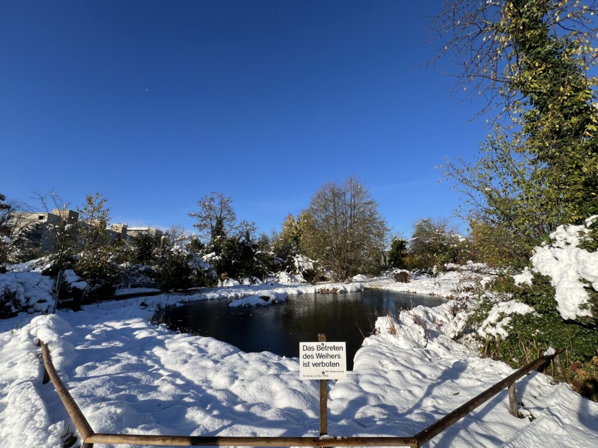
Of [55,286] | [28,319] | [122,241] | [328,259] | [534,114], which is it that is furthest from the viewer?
[328,259]

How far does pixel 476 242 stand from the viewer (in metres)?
6.73

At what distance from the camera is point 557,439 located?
2.95 m

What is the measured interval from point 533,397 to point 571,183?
4.05m

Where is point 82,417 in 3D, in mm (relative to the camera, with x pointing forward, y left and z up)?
(2217, 1805, -1611)

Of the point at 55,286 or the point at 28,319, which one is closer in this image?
the point at 28,319

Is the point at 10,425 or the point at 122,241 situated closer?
the point at 10,425

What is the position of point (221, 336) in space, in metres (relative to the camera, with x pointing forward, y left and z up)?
(9.47, 2.77, -4.02)

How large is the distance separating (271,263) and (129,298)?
1591 cm

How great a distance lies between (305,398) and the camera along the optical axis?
4277 millimetres

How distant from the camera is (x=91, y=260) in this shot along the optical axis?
1312cm

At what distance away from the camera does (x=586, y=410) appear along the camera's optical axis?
11.5 feet

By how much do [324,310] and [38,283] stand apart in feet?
38.5

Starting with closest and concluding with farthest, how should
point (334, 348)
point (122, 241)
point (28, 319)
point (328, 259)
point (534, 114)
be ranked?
point (334, 348), point (534, 114), point (28, 319), point (122, 241), point (328, 259)

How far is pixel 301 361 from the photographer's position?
8.81ft

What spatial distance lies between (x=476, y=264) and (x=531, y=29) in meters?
6.00

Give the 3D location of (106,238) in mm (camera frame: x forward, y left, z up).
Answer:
(14070, 10161, -786)

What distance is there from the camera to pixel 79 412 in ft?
7.54

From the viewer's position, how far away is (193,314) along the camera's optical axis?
1345 cm

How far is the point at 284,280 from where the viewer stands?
28125mm

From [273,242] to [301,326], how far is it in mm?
29597

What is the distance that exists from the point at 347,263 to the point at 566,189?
70.5 ft

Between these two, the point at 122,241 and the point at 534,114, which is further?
the point at 122,241
